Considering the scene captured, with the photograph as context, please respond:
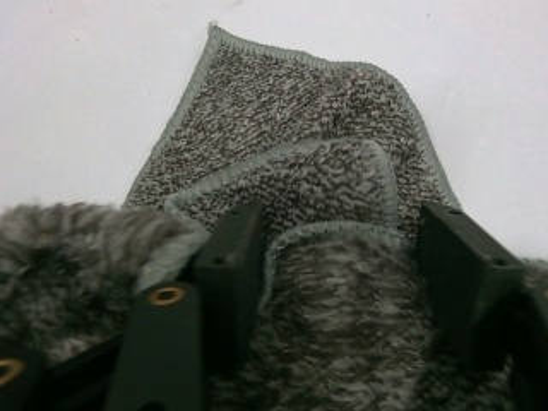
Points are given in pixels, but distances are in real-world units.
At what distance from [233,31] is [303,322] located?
12.8 cm

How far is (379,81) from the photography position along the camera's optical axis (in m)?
0.114

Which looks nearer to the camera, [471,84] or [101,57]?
[471,84]

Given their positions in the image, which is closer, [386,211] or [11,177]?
[386,211]

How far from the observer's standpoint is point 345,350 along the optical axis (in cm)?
8.6

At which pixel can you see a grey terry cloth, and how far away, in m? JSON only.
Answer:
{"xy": [305, 139], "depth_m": 0.113}

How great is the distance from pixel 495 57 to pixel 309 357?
12.8 centimetres

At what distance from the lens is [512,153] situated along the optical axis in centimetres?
11.8

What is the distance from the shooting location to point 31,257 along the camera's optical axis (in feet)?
0.352

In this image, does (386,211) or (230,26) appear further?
(230,26)

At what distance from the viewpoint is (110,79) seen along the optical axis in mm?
164

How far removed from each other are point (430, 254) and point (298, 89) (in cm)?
7.1

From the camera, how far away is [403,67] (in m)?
0.139

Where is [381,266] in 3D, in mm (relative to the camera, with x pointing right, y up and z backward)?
(27, -16, -93)

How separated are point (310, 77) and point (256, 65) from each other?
1.05 inches

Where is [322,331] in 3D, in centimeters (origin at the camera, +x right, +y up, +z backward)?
(1.2, -3.0, -8.8)

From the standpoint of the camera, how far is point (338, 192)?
0.099 m

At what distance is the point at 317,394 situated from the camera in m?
0.084
